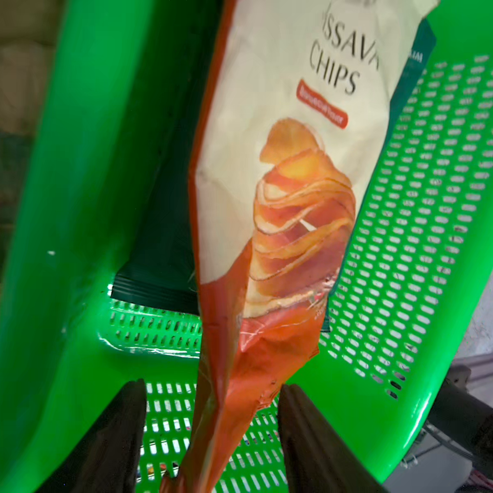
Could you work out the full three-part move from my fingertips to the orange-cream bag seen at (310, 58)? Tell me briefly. Move 3.9 centimetres right, 9.9 centimetres up and 6.9 centimetres forward.
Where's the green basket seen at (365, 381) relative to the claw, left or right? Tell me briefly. I'd say right.
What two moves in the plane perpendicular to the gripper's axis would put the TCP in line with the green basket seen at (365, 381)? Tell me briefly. Move the gripper 12.1 centimetres right and 10.6 centimetres down.
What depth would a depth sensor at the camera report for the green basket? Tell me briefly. The depth is 22.2 centimetres.
